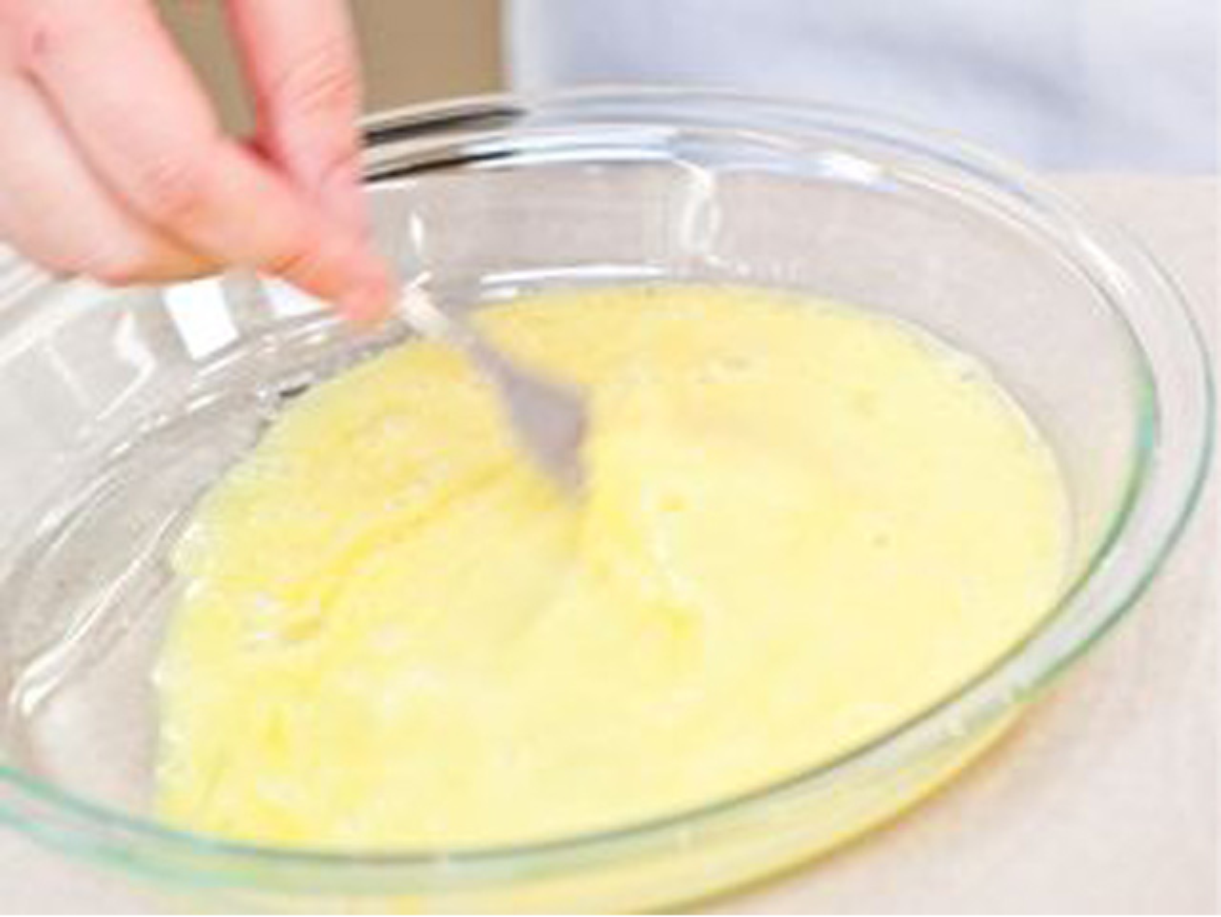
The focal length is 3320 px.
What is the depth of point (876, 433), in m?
0.722
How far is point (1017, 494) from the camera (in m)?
0.703
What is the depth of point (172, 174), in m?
0.654
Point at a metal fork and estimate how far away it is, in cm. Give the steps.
Location: (516, 389)
Edges: (409, 285), (582, 468)
Apparent size = sqrt((582 - 409)**2 + (468 - 285)**2) = 252 px
Physical size ~ 5.5 cm
Distance = focal length * physical size / apparent size = 3320 * 5.5 / 252 = 72.5 cm
